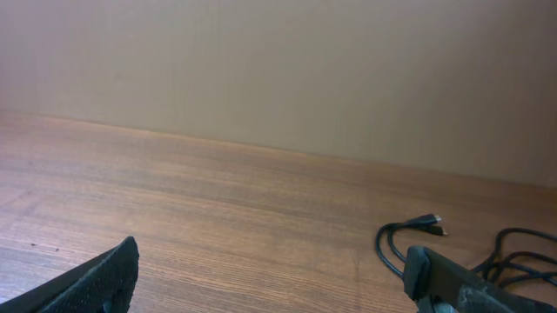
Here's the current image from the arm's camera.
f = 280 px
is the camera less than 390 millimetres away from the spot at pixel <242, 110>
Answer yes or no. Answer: no
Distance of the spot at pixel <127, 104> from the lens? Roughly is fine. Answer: 659 millimetres
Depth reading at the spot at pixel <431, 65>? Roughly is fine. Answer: 536 millimetres
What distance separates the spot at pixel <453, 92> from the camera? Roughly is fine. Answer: 550 millimetres
